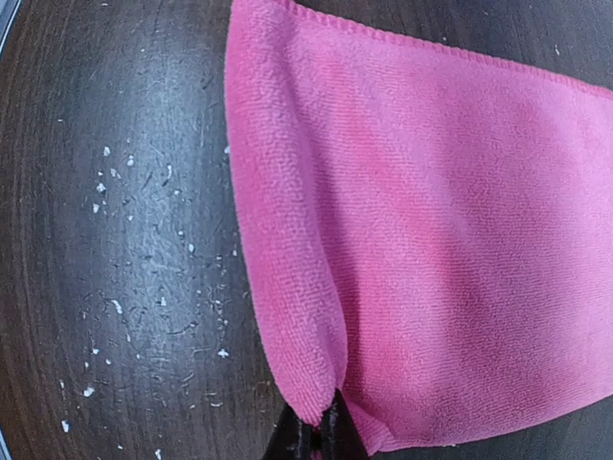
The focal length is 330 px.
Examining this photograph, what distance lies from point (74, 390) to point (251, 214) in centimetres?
12.1

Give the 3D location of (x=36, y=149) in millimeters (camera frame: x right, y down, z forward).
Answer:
(-128, -36, 111)

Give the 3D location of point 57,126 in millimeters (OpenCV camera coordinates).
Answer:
(-115, -46, 112)

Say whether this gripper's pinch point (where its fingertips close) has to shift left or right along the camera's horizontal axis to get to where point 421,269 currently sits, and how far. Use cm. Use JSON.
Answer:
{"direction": "right", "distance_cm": 3.4}

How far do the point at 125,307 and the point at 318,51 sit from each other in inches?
4.69

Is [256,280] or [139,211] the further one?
[139,211]

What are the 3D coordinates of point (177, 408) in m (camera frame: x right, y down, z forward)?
(-0.053, 0.072, 0.108)

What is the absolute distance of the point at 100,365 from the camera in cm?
10.8

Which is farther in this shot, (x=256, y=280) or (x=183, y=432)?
(x=183, y=432)

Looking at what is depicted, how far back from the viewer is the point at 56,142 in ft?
0.365

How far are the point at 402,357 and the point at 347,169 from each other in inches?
2.54

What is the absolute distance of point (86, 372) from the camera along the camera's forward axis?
4.24 inches

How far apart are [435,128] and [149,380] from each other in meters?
0.143

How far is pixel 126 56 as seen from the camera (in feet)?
0.373

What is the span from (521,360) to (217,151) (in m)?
0.140

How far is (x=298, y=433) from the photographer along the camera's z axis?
0.219ft

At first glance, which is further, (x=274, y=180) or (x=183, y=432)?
(x=183, y=432)

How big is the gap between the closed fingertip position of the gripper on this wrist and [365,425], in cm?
2.0

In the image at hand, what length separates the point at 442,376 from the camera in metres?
0.098

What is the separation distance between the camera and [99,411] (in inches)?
4.21

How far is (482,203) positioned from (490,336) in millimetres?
48

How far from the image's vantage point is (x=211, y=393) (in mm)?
109

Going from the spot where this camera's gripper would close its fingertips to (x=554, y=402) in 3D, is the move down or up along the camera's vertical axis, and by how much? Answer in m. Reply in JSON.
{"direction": "down", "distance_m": 0.020}

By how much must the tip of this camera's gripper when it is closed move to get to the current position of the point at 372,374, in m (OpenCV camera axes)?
(0.018, -0.006, 0.006)

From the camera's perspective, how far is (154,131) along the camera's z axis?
11.2 centimetres
